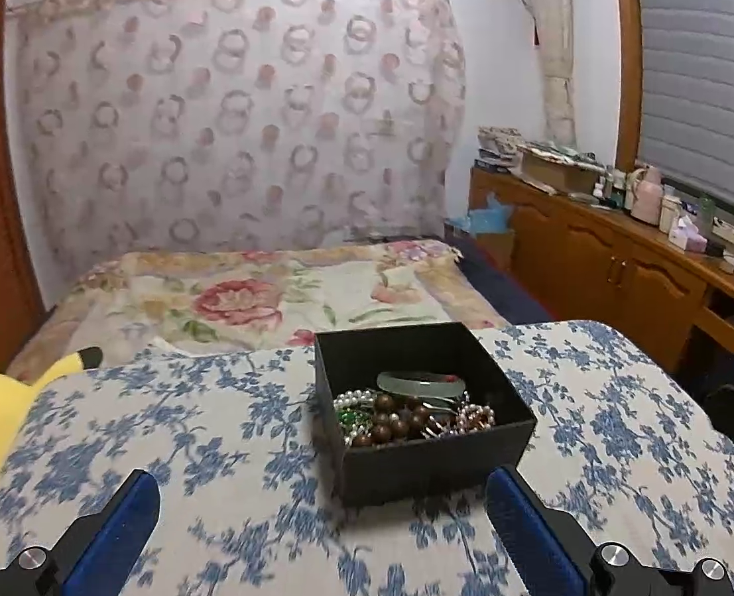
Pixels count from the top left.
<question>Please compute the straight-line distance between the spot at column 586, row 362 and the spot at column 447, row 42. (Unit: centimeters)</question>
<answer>about 212 centimeters</answer>
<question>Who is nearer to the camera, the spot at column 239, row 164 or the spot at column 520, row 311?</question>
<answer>the spot at column 520, row 311</answer>
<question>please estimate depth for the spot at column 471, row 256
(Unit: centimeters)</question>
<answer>about 145 centimeters</answer>
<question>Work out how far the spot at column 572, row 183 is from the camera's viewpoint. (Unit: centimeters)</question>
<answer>about 163 centimeters</answer>
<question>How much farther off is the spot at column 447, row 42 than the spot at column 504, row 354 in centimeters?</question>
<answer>about 149 centimeters</answer>
